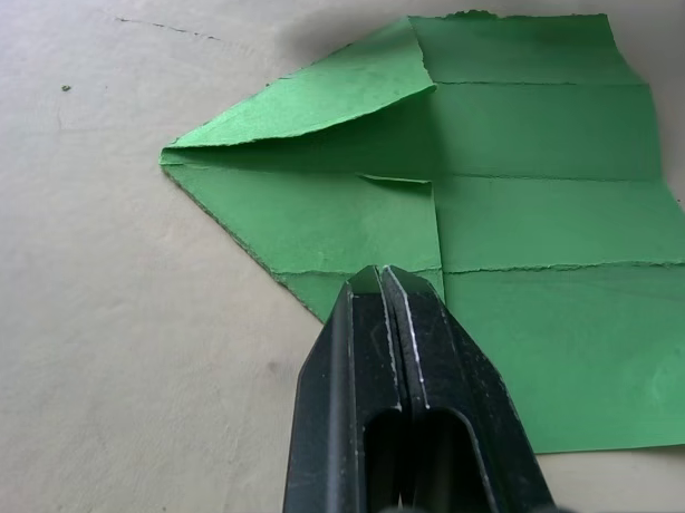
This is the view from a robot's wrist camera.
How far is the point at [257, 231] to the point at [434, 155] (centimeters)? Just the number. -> 5.8
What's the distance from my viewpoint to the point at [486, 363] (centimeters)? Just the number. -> 6.8
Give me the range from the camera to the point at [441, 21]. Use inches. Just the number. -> 6.4
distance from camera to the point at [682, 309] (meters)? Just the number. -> 0.114
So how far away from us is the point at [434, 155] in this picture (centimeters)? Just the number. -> 13.0
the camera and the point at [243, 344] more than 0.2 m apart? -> no
